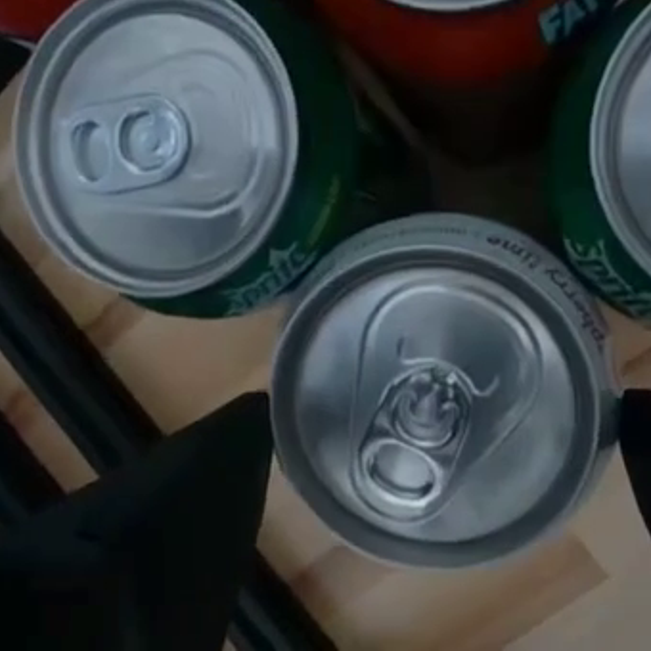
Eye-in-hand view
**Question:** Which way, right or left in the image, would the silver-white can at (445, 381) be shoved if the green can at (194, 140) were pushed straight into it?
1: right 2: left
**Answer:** 1

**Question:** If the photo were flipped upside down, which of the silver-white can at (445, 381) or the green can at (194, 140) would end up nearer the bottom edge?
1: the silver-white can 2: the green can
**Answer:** 2

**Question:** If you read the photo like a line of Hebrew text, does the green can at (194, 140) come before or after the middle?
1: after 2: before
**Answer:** 1

